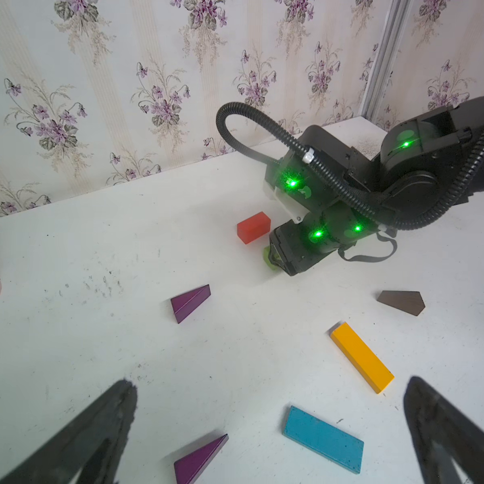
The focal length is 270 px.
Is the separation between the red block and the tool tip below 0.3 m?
No.
